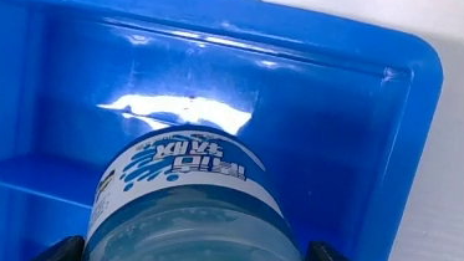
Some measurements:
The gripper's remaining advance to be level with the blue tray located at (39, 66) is 0.135 m.
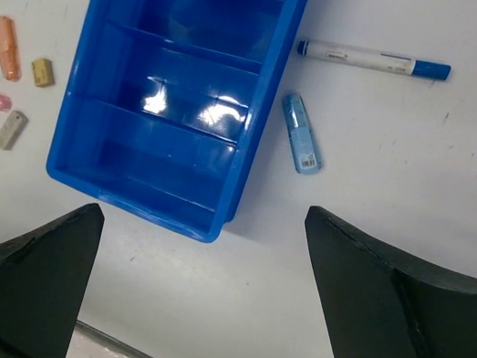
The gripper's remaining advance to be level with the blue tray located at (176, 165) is 0.191 m.
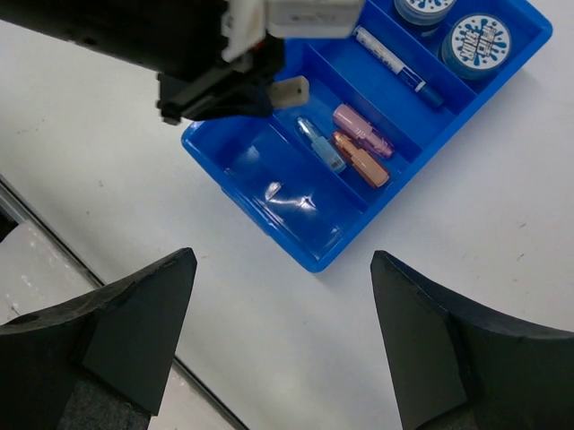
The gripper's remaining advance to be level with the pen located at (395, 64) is 0.321 m.
